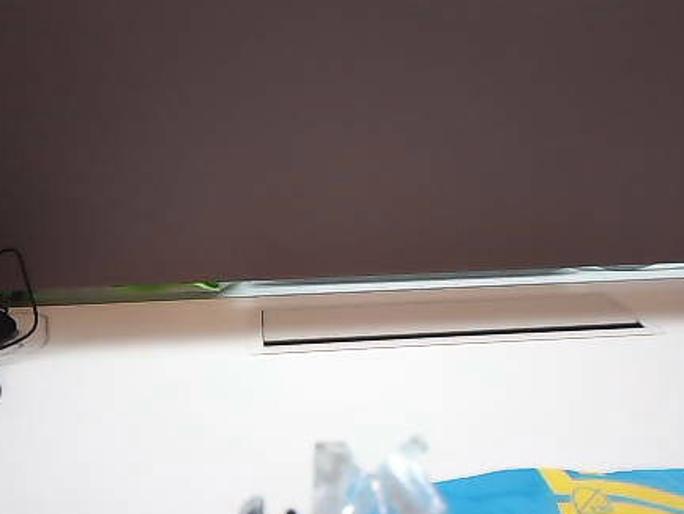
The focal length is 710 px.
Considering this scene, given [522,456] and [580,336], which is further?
[580,336]

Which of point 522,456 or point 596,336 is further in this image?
point 596,336

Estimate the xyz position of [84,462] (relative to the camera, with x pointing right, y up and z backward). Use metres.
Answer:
(-0.175, -0.140, -0.489)

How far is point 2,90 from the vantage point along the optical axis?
65.7cm

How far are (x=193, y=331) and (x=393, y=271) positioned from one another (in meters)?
0.225

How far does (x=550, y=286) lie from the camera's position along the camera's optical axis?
82.6 centimetres

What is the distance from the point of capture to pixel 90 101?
2.192ft

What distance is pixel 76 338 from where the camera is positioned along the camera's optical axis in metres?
0.688

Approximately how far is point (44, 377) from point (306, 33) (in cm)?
38.5

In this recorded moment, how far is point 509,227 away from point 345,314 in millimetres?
204

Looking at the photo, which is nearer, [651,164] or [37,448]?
[37,448]

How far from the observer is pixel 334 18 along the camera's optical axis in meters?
0.667

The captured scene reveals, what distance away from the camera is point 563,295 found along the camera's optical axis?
31.18 inches

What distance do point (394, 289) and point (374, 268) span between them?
0.052 metres

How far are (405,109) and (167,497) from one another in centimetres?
43.3

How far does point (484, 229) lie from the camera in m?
0.777

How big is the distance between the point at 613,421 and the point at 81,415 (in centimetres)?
40.3

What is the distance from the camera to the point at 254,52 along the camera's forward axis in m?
0.669

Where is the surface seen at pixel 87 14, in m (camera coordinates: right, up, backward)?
(-0.228, 0.217, -0.641)

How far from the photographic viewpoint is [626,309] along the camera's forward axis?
75.5 cm

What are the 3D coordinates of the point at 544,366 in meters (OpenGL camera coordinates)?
(0.177, -0.096, -0.627)
